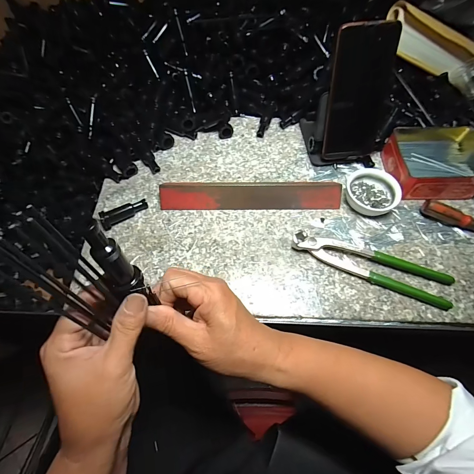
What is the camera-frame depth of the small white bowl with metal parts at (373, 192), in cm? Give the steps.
Edges: (344, 192), (401, 192)
Real size parallel to the image plane ≈ 8.3 cm
Apparent size = 401 - 344 = 57 px
Focal length ≈ 290 px
Depth = focal length × real size / apparent size = 290 × 8.3 / 57 = 42.2 cm
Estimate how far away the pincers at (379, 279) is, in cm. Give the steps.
Edges: (293, 249), (452, 304)
Real size parallel to the image plane ≈ 21.6 cm
Apparent size = √((452 - 293)² + (304 - 249)²) = 168 px
Depth = focal length × real size / apparent size = 290 × 21.6 / 168 = 37.3 cm
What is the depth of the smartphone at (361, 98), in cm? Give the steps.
Edges: (371, 21), (348, 158)
Real size parallel to the image plane ≈ 18.9 cm
Apparent size = √((371 - 348)² + (158 - 21)²) = 139 px
Depth = focal length × real size / apparent size = 290 × 18.9 / 139 = 39.4 cm
